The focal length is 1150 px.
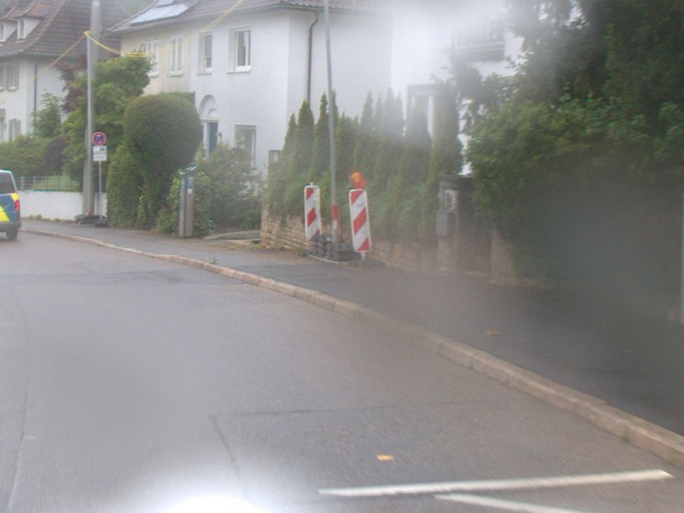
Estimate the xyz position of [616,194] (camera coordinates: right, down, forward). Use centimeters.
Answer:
(340, -73, 1418)

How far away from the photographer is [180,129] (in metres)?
32.0

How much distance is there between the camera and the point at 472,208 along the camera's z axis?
54.7 ft

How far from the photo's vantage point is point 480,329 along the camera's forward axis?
1216cm

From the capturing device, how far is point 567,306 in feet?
47.6

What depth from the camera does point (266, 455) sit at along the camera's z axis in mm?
7228

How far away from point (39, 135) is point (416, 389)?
166 feet

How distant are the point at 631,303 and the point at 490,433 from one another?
7042 millimetres

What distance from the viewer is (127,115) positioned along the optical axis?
122 ft

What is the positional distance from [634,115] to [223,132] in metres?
23.8

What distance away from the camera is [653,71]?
584 inches

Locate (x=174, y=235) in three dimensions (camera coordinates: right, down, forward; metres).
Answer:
(-4.66, -0.57, 31.77)

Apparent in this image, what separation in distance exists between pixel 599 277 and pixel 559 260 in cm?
56

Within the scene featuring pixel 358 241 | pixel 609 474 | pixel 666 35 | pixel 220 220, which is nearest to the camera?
pixel 609 474

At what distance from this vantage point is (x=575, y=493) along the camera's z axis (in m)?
6.32

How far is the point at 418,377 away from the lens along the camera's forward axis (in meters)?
10.1

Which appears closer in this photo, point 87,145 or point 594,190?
point 594,190

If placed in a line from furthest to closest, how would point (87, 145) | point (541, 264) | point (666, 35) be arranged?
point (87, 145) > point (541, 264) > point (666, 35)

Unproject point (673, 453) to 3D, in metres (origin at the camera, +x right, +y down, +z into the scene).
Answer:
(1.93, 1.09, 6.78)

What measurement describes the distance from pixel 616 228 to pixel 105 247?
63.3ft

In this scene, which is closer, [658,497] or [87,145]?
[658,497]

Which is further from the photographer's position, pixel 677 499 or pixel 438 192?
pixel 438 192

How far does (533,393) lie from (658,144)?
6.25 meters
